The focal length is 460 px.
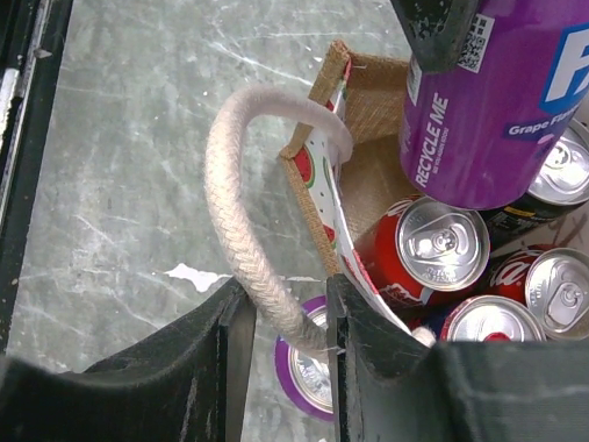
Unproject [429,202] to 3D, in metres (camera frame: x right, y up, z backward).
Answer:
(0.074, 0.010, -0.250)

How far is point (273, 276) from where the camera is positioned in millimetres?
123

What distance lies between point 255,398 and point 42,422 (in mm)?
313

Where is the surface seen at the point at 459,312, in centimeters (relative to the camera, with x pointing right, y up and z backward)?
(8.1, -4.5, -22.0)

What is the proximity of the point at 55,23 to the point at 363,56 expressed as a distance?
0.30m

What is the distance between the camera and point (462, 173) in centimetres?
18.1

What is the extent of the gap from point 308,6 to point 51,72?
225mm

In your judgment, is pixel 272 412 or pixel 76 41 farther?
pixel 76 41

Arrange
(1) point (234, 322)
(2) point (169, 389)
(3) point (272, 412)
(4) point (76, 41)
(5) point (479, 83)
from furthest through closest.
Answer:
(4) point (76, 41)
(3) point (272, 412)
(5) point (479, 83)
(1) point (234, 322)
(2) point (169, 389)

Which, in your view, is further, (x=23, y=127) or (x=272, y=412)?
(x=23, y=127)

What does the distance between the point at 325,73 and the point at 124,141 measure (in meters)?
0.19

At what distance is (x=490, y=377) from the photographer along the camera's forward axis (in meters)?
0.03

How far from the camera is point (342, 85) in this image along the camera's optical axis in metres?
0.23

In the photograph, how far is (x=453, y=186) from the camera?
0.618 feet

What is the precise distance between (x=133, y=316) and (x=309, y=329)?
0.776 ft

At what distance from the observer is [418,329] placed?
0.668 ft

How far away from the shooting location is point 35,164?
0.36 m

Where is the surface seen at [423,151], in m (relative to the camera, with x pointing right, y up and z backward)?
(0.052, 0.028, -0.184)

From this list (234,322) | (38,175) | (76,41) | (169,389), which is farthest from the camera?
(76,41)

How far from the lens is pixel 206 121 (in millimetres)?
374

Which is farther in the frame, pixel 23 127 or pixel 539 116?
pixel 23 127

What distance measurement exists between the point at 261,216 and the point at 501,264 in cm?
17.7

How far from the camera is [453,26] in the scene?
0.13 m
